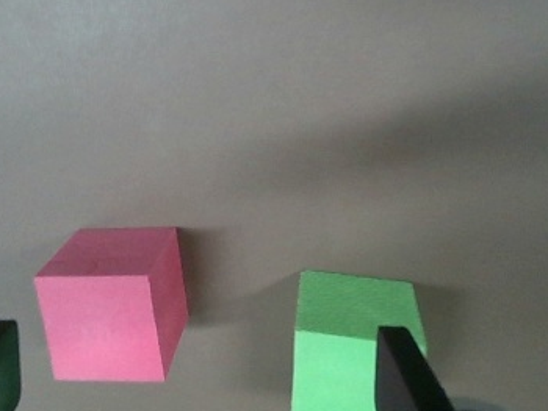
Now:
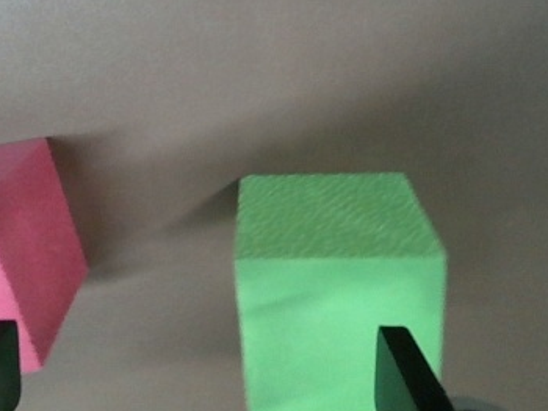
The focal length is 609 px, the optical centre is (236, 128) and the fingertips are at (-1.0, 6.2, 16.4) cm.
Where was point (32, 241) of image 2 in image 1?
[165, 297]
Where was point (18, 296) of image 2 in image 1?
[158, 334]
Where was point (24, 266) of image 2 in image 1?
[161, 314]
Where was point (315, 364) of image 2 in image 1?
[338, 402]
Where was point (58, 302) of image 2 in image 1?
[173, 338]
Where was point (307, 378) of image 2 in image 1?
out of view
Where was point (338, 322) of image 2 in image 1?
[355, 378]
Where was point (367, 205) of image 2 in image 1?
[383, 304]
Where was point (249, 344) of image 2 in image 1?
[298, 383]
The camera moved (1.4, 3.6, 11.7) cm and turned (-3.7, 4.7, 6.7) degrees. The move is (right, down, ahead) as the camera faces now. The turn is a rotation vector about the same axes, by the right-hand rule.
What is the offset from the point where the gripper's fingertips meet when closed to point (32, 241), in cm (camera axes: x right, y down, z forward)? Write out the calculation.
In image 1: (165, 297)
Lens distortion: small
With the camera's turn undone = (165, 297) rotated by (3.7, -4.7, -6.7) degrees = (133, 267)
Parallax in x = 133 - 32 = 101 px
Pixels from centre = 133 - 236 = -103 px
Depth = (focal length * move right - pixels from centre * move ahead) / parallax = (609 * 1.4 - (-103) * 11.7) / 101 = (852.6 - (-1205.1)) / 101 = 2057.7 / 101 = 20.4 cm
Right of the camera = (x - centre x) * depth / focal length = (32 - 236) * 20.4 / 609 = -6.8 cm
Down from the camera = (y - centre y) * depth / focal length = (241 - 128) * 20.4 / 609 = 3.8 cm
From the fingertips = (right, down, depth) - fingertips = (-6.8, 3.8, 20.4) - (-1.0, 6.2, 16.4) = (-5.8, -2.4, 4.0) cm
Between the fingers? no
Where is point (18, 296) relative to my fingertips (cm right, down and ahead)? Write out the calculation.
In image 1: (158, 334)
Lens distortion: small
With the camera's turn undone = (158, 334) rotated by (3.7, -4.7, -6.7) degrees = (131, 304)
Parallax in x = 131 - 18 = 113 px
Pixels from centre = 131 - 236 = -105 px
Depth = (focal length * move right - pixels from centre * move ahead) / parallax = (609 * 1.4 - (-105) * 11.7) / 113 = (852.6 - (-1228.5)) / 113 = 2081.1 / 113 = 18.4 cm
Right of the camera = (x - centre x) * depth / focal length = (18 - 236) * 18.4 / 609 = -6.6 cm
Down from the camera = (y - centre y) * depth / focal length = (296 - 128) * 18.4 / 609 = 5.1 cm
From the fingertips = (right, down, depth) - fingertips = (-6.6, 5.1, 18.4) - (-1.0, 6.2, 16.4) = (-5.6, -1.1, 2.0) cm
Between the fingers? no
